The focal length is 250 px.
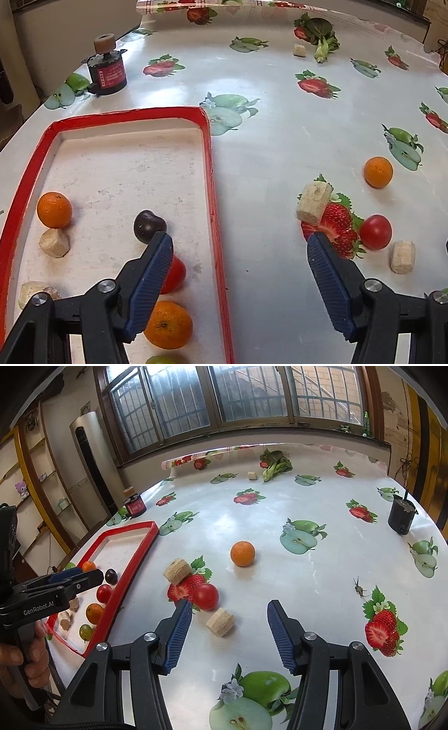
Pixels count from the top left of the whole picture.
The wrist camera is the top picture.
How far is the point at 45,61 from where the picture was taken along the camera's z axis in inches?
55.73

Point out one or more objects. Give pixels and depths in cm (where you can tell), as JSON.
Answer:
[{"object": "red tomato", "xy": [176, 272]}, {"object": "red tray", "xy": [213, 229], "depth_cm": 19.6}, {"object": "dark plum", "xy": [149, 225], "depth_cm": 19.2}]

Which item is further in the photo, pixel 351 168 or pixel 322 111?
pixel 322 111

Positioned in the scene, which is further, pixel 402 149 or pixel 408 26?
pixel 408 26

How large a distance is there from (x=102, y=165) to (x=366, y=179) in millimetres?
298

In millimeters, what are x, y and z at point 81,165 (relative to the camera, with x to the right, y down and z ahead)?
(-164, -17, 255)

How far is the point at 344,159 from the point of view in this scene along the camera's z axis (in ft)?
0.895

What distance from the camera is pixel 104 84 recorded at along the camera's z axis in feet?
1.101

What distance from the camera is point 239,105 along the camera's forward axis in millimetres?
329

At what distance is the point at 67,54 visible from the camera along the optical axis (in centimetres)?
137.8

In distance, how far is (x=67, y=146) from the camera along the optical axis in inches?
10.82

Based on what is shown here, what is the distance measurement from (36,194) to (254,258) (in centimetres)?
24.1

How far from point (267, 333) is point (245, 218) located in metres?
0.103

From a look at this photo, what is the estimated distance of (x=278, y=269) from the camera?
0.640 ft

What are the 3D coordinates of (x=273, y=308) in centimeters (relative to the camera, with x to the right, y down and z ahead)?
(3.7, 9.8, 17.5)

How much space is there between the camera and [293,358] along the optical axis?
148 mm

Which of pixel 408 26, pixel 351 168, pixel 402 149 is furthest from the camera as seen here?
pixel 408 26

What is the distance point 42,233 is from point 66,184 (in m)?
0.062
